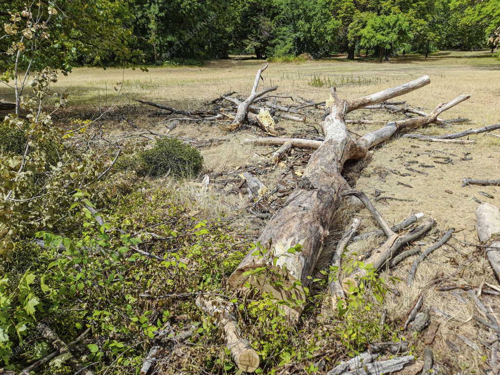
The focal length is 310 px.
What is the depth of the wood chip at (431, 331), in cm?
260.0
